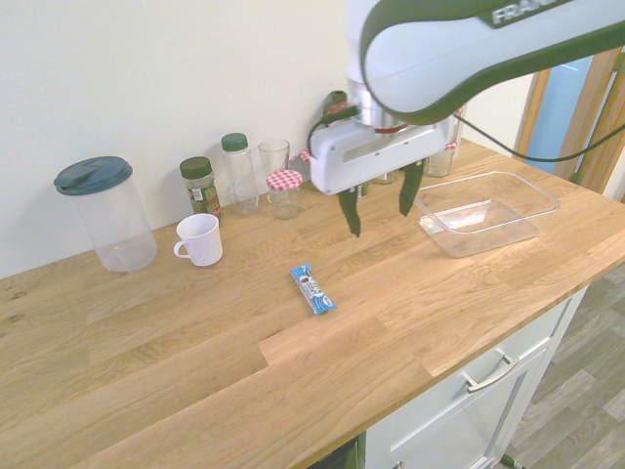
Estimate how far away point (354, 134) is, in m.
0.441
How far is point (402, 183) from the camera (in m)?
0.556
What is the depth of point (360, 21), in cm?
37.3
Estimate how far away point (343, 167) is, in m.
0.461
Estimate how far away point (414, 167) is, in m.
0.528
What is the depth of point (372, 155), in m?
0.472
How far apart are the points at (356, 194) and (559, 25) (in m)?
0.302
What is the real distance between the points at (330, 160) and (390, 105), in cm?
14.6
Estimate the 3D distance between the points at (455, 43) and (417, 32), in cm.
2.7
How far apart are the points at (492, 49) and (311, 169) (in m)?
0.259
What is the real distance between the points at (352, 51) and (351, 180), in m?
0.146
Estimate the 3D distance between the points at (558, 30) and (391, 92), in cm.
11.0
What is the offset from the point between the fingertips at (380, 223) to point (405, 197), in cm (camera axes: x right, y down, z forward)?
3.5, -3.7, -1.5
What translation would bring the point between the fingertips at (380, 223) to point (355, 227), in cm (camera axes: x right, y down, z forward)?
-4.1, 0.7, -3.6
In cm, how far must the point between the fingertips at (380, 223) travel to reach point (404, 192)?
5.7
